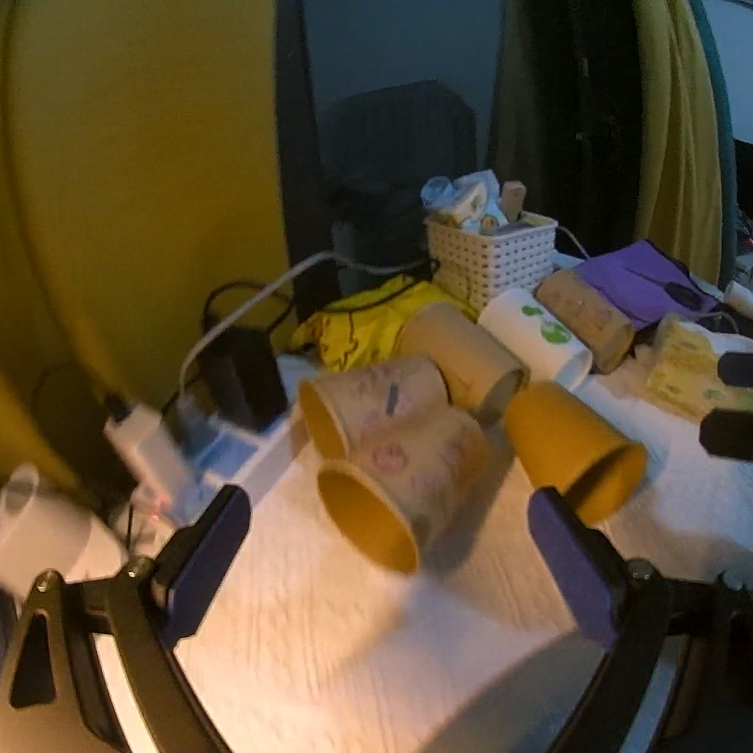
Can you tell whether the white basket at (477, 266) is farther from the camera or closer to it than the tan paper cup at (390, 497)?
farther

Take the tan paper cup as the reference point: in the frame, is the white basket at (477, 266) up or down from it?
up

